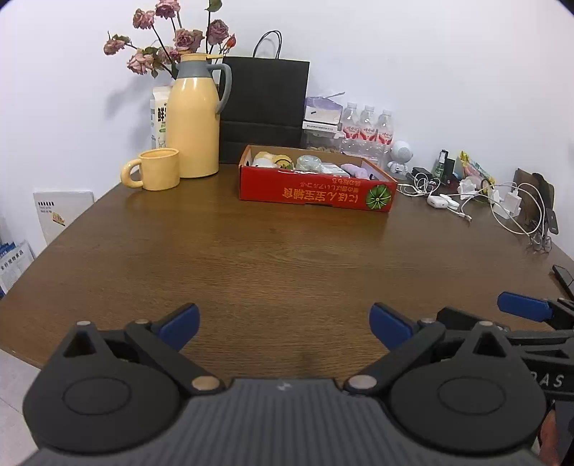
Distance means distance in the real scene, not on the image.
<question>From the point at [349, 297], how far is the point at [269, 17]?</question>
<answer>833 mm</answer>
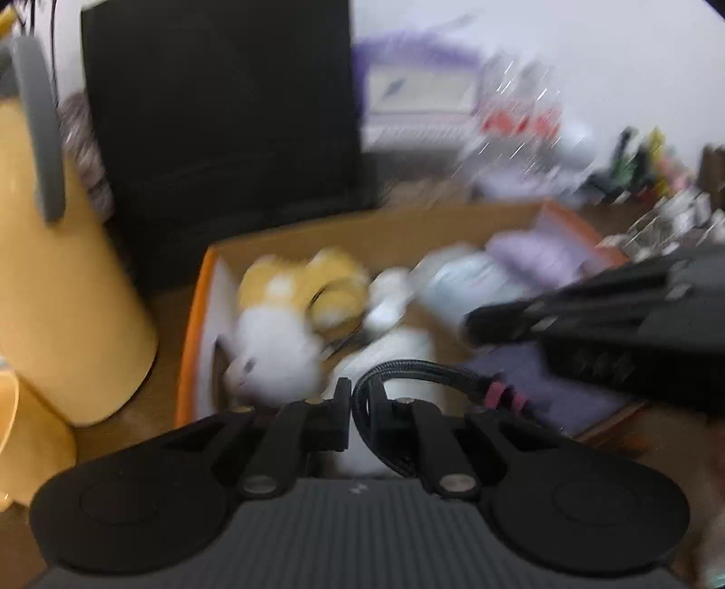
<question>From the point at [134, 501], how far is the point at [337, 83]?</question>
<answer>300 mm</answer>
